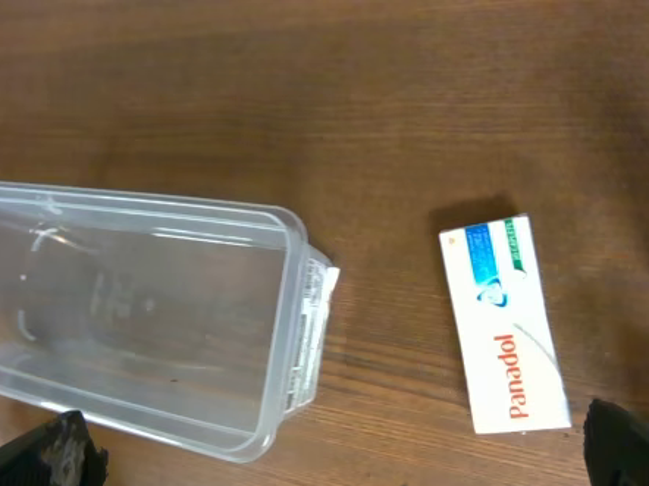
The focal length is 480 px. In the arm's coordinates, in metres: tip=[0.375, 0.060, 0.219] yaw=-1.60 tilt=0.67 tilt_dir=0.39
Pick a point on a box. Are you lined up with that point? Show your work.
Box: pixel (510, 361)
Spot straight below the gripper: (427, 374)
Error right in the picture ~ 0.049 m
Error up in the picture ~ 0.009 m
Picture right, in the arm's axes = (cos(yaw), sin(yaw)) = (cos(-1.60), sin(-1.60)) = (-0.029, -1.000)
Picture up, in the arm's axes = (-sin(yaw), cos(yaw)) = (1.000, -0.029)
Move = error right * picture right + error up * picture up = 0.049 * (-0.029, -1.000) + 0.009 * (1.000, -0.029) = (0.008, -0.049) m
New position = tip + move = (0.375, 0.060) + (0.008, -0.049) = (0.383, 0.011) m
Length of the move = sqrt(0.008**2 + (-0.049)**2) = 0.050 m
Lined up (within 0.02 m)? 0.050 >= 0.02, so no
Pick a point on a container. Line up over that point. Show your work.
Container: pixel (135, 301)
Spot straight below the gripper: (427, 374)
Error right in the picture ~ -0.235 m
Error up in the picture ~ 0.051 m
Picture right, in the arm's axes = (cos(yaw), sin(yaw)) = (cos(-1.60), sin(-1.60)) = (-0.029, -1.000)
Picture up, in the arm's axes = (-sin(yaw), cos(yaw)) = (1.000, -0.029)
Move = error right * picture right + error up * picture up = -0.235 * (-0.029, -1.000) + 0.051 * (1.000, -0.029) = (0.058, 0.234) m
New position = tip + move = (0.375, 0.060) + (0.058, 0.234) = (0.433, 0.294) m
Length of the move = sqrt(0.058**2 + 0.234**2) = 0.241 m
Already lined up (within 0.02 m)? 0.241 >= 0.02, so no
